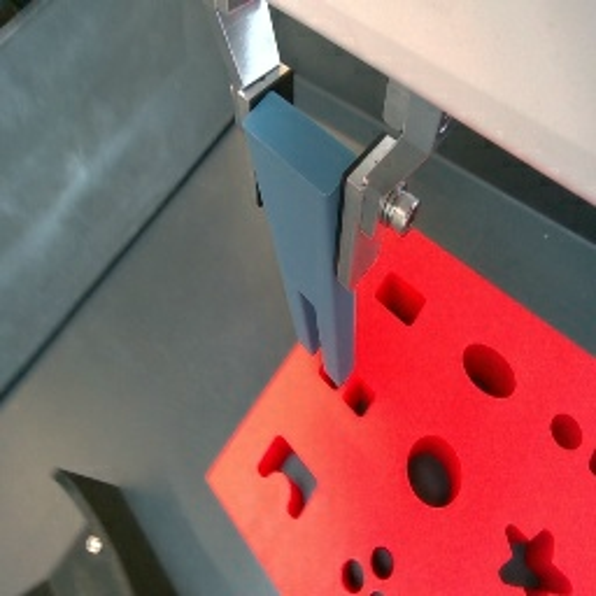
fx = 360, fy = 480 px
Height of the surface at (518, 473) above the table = 2.0 in
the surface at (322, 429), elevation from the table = 1.9 in
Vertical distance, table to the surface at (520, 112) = 10.7 in
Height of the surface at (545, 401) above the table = 1.9 in
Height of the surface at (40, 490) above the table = 0.0 in
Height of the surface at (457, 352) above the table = 1.9 in
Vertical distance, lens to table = 12.7 in
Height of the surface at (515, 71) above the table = 10.9 in
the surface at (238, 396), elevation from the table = 0.0 in
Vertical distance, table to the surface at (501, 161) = 1.2 in
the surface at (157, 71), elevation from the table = 2.6 in
